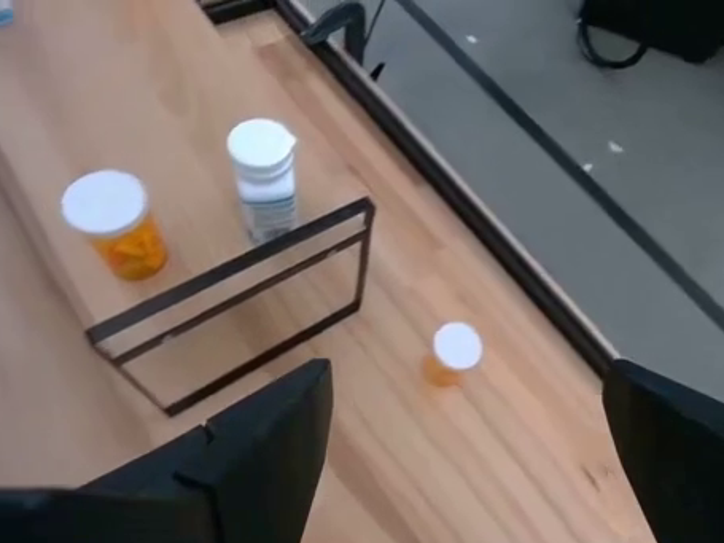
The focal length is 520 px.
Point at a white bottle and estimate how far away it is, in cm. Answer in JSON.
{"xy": [261, 142], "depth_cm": 32.2}
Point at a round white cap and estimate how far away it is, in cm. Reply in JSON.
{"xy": [455, 339], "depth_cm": 46.8}
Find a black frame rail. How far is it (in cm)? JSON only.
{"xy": [360, 207], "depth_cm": 37.6}
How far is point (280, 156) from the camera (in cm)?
31.8
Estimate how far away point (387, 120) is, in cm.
64.3
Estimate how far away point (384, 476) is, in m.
0.465
